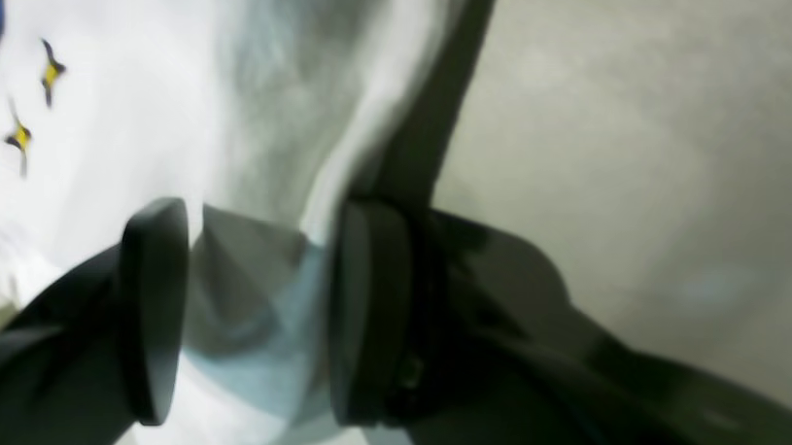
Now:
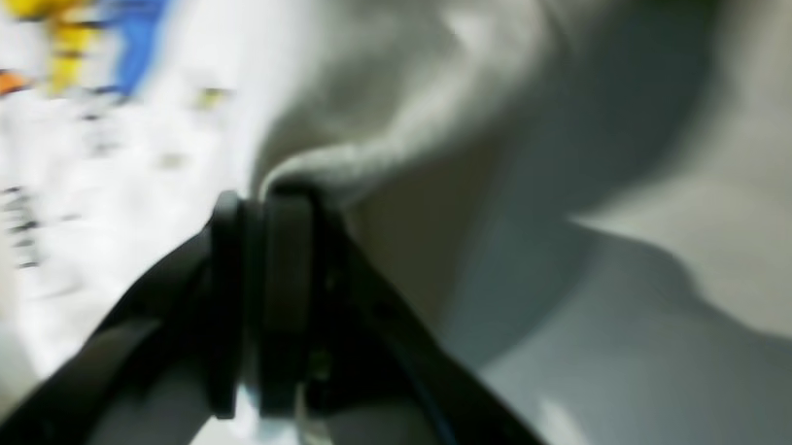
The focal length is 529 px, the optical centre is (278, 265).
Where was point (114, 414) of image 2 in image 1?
on the gripper
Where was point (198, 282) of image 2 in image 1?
on the gripper
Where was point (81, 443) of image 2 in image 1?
on the gripper
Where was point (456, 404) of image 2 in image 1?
on the gripper
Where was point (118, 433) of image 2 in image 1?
on the gripper
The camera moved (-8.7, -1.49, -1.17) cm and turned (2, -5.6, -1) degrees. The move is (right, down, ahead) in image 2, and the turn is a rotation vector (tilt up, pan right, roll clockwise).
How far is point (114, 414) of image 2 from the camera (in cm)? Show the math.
Match in image 1: it moves with the camera, so can't triangulate
Estimated depth ≈ 6.7 cm
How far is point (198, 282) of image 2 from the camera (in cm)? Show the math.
Match in image 1: it moves with the camera, so can't triangulate
Estimated depth ≈ 9.4 cm
